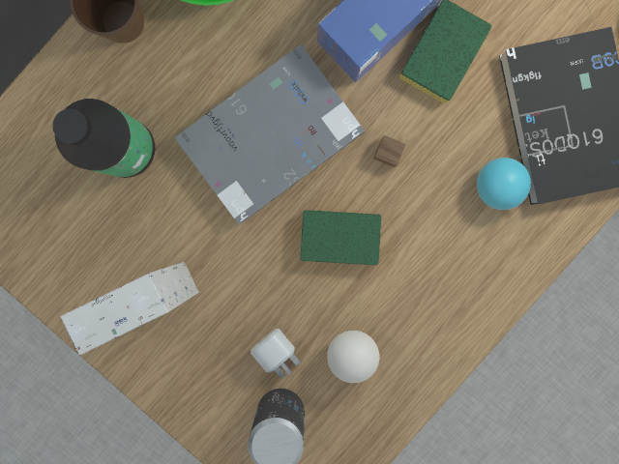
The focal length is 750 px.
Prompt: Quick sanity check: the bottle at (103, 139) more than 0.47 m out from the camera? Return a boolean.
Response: true

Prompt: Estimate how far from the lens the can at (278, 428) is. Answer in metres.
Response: roughly 0.707 m

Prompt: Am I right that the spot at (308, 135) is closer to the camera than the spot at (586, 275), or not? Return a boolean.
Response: true

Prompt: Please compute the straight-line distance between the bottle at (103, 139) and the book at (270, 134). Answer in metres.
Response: roughly 0.199 m

